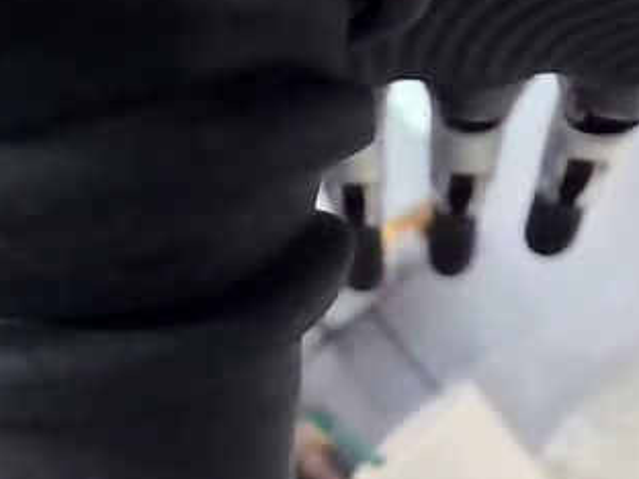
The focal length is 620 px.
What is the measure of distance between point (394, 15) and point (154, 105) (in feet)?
0.090

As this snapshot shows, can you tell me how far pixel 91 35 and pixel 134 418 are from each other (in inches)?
1.53

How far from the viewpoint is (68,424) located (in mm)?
68

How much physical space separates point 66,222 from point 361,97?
1.20 inches

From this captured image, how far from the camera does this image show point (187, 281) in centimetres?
6.5

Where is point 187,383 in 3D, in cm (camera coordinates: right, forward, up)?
(-1.4, 6.8, -1.6)

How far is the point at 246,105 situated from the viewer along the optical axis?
0.190 feet

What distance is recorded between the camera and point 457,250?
0.161 metres

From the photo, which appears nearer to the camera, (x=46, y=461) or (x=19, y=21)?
(x=19, y=21)

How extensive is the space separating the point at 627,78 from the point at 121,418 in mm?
87

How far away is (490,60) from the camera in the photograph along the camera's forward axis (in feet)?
0.303

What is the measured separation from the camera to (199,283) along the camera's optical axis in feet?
0.217

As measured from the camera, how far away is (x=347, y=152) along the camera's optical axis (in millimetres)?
67

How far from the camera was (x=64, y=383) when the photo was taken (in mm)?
64

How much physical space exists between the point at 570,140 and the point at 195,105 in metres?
0.096

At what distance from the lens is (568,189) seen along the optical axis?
5.44 inches

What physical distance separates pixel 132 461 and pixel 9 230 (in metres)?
0.031

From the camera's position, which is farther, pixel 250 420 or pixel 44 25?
pixel 250 420

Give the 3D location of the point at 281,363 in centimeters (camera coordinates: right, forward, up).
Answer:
(-0.5, 7.3, -1.5)

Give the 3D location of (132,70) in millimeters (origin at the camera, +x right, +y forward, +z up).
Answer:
(-14, 53, 13)
